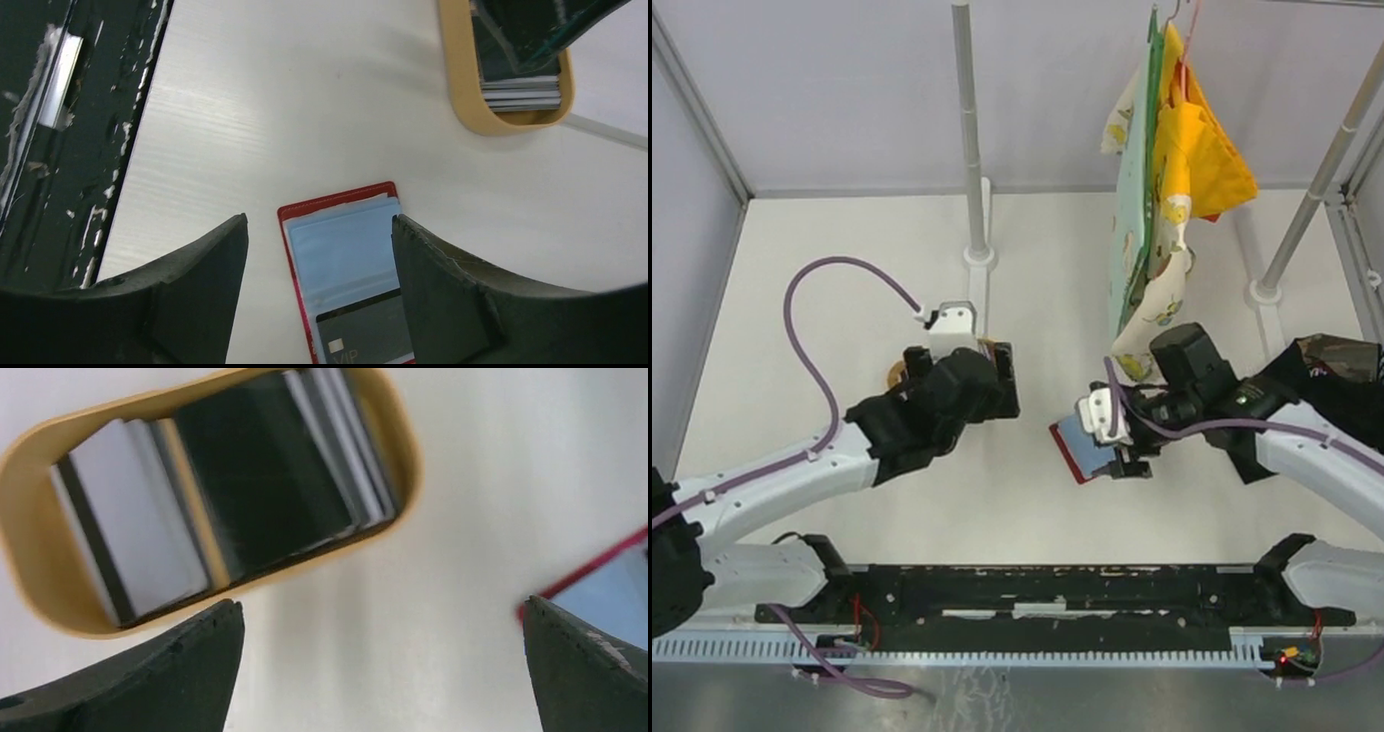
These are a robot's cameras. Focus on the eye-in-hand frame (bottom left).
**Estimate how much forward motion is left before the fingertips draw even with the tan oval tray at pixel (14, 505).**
It's 2.9 in.

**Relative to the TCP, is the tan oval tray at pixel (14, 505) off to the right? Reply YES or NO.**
NO

